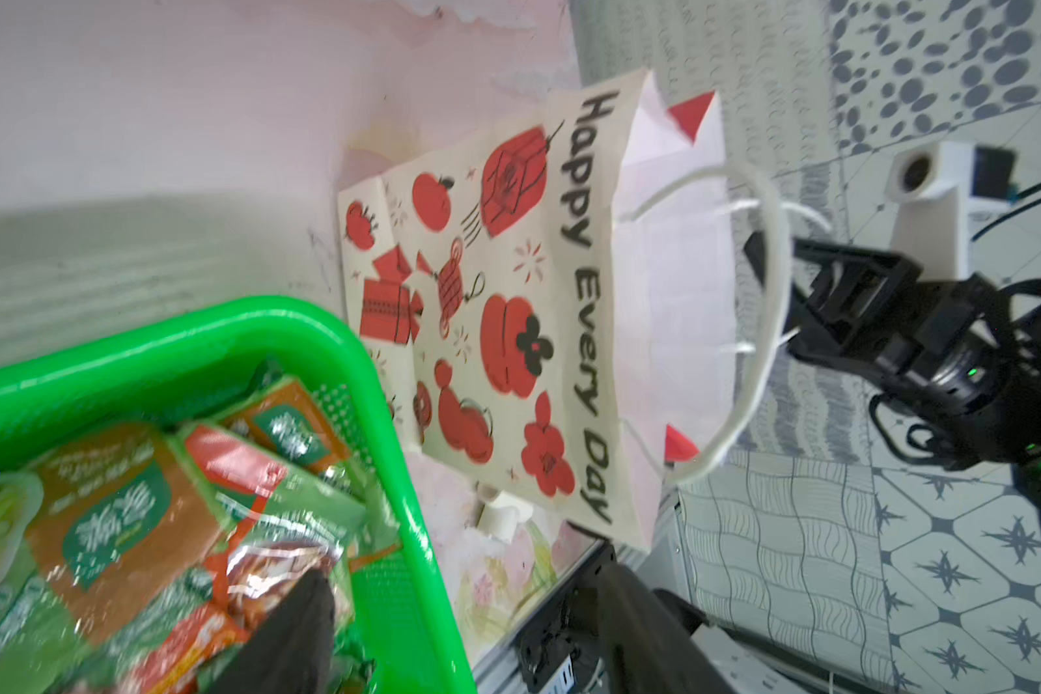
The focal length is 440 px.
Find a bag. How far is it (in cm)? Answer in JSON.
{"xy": [541, 322], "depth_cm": 21.1}
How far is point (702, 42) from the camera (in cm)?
56.5
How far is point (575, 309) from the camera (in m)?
0.194
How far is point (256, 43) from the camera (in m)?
0.338
